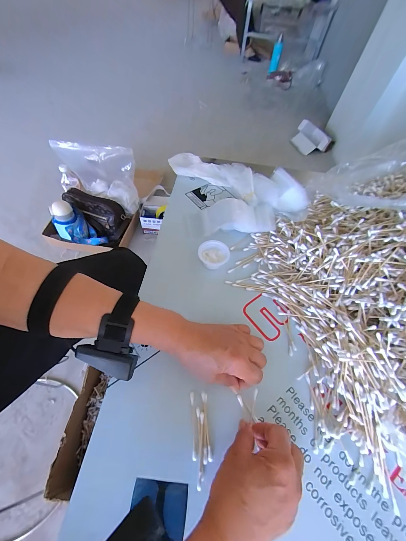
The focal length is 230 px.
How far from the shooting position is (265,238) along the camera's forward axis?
0.449 m

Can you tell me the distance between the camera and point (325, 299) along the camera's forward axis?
35.6 centimetres

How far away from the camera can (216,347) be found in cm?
27.3

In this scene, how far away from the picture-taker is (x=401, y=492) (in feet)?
0.872

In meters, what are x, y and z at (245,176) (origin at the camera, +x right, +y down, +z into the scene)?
(0.095, -0.211, 0.517)

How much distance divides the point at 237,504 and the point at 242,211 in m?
0.409

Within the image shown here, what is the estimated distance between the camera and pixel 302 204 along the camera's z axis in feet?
1.609

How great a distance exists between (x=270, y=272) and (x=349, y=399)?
0.211 m

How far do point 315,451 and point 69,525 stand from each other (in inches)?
25.86

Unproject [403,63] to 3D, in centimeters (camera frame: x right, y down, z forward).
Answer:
(87.4, -90.4, 100.6)

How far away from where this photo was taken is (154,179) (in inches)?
46.85

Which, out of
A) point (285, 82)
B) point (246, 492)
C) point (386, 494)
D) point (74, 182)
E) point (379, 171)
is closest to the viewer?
point (246, 492)

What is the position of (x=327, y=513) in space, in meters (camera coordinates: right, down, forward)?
(0.137, 0.267, 0.253)

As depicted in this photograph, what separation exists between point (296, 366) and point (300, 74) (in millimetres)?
2404

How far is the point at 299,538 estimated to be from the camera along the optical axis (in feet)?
0.802

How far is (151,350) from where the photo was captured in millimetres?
338

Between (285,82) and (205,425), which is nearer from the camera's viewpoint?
(205,425)

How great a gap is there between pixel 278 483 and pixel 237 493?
39 millimetres

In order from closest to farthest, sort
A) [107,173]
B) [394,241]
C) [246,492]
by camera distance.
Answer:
1. [246,492]
2. [394,241]
3. [107,173]

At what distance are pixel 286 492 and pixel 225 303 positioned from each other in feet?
0.758

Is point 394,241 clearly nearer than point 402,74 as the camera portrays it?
Yes

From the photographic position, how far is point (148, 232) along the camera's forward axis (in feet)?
3.378
